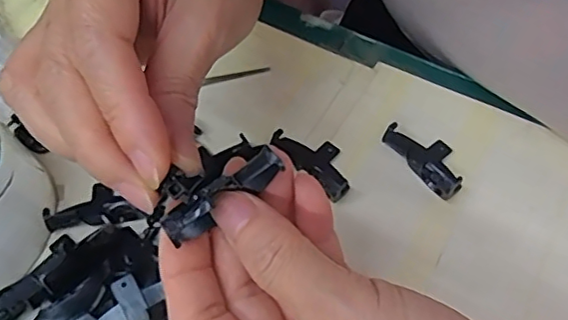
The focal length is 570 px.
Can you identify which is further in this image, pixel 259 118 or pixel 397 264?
pixel 259 118

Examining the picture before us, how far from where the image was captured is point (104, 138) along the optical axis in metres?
0.173

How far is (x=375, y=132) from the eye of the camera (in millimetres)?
268

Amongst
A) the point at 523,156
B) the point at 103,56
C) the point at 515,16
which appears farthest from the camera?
the point at 523,156

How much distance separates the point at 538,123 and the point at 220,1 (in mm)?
162

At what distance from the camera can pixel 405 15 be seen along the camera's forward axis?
1.008ft

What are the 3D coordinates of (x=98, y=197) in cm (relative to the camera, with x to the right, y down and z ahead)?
(-8.4, 1.7, 26.8)

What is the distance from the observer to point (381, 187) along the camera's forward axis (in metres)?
0.255

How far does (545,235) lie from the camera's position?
0.771 feet

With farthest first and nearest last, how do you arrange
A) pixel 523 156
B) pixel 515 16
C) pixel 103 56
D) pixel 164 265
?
1. pixel 523 156
2. pixel 515 16
3. pixel 164 265
4. pixel 103 56

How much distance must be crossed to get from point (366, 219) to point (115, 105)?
0.127 meters

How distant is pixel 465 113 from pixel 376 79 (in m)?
0.048

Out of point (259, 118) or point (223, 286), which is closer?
point (223, 286)

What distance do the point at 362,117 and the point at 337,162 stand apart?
28mm

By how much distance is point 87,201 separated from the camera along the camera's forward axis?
0.269 m

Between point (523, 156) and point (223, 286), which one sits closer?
point (223, 286)

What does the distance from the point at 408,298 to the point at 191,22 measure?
0.113 meters

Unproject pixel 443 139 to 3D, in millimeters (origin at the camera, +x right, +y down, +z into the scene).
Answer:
(76, -10, 263)

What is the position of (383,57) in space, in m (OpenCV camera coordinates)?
(0.053, -0.054, 0.293)

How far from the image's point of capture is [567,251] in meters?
0.230

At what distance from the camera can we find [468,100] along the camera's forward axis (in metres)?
0.275

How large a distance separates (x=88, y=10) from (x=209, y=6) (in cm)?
4.2

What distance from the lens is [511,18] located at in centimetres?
22.3
